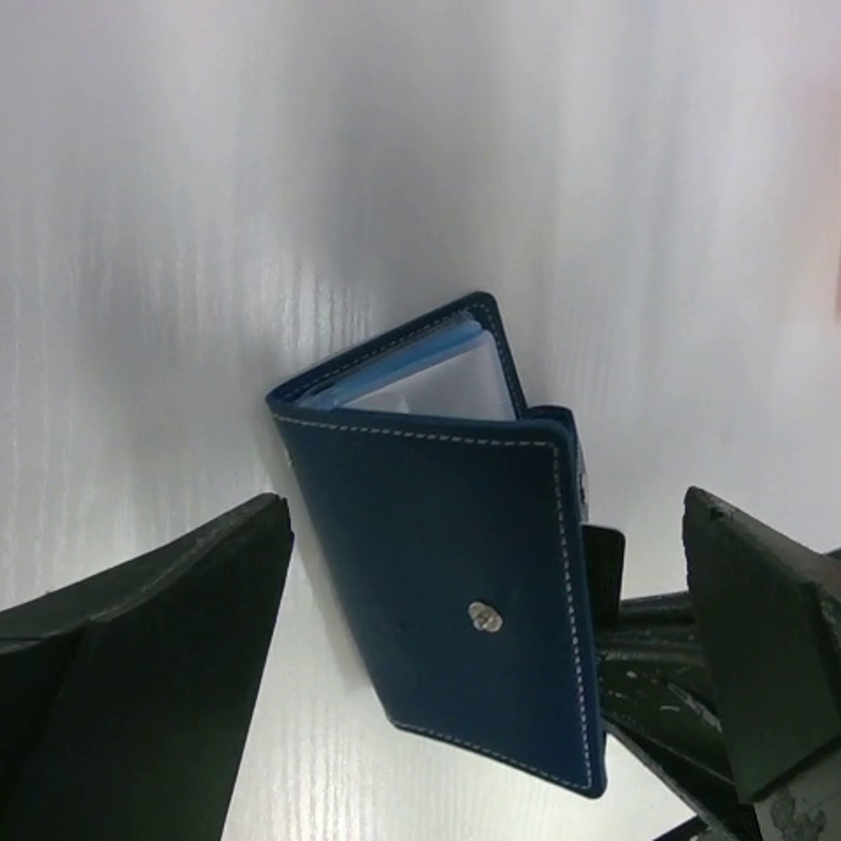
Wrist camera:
Estimate the distance between the fingertips and the card holder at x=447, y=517. Answer in a sentence.
The gap between the jaw tips and the card holder is about 0.8cm.
